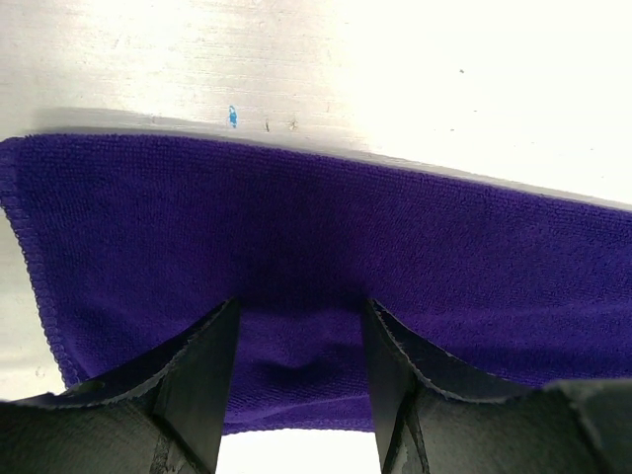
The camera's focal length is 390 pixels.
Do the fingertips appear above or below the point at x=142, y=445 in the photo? Above.
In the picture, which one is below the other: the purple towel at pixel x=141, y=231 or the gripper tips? The gripper tips.
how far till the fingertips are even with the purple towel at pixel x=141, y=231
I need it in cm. ~1.1 cm.
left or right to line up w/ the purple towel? Left.
